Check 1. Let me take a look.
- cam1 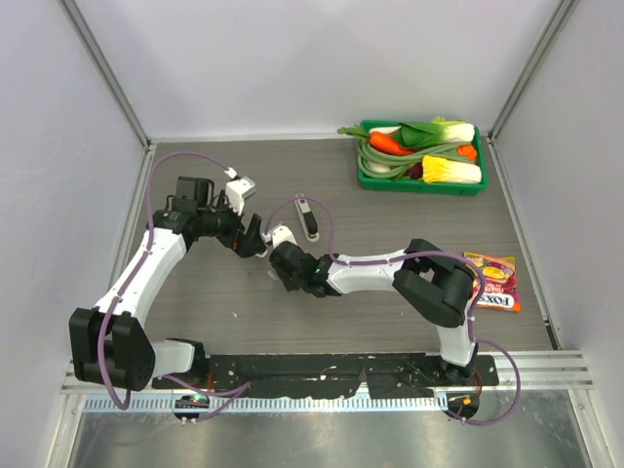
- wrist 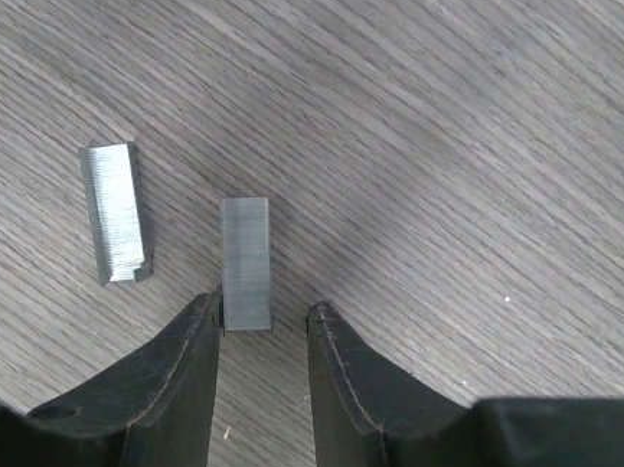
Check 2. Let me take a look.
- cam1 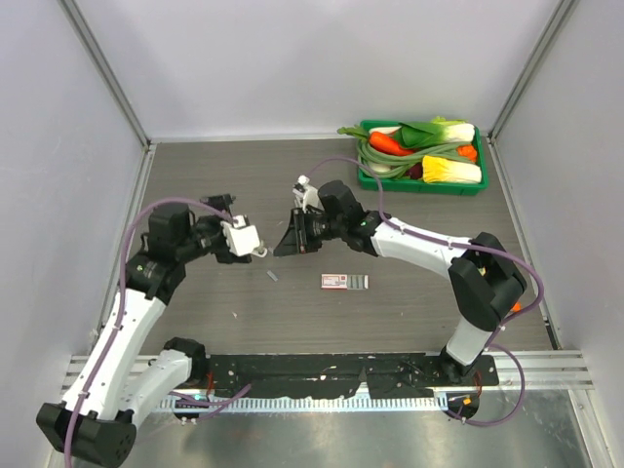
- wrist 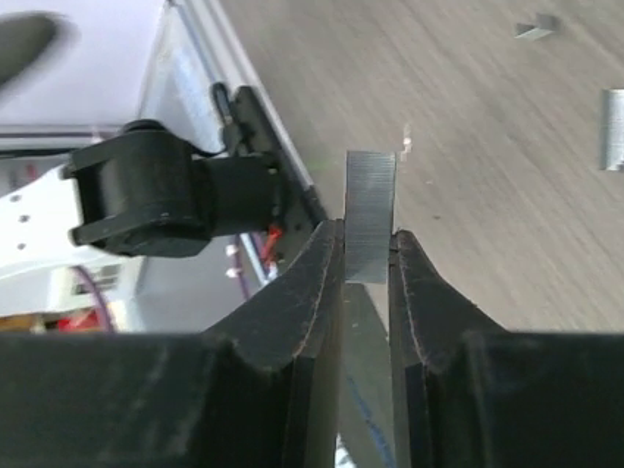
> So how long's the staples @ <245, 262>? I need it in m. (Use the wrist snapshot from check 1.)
0.035 m.
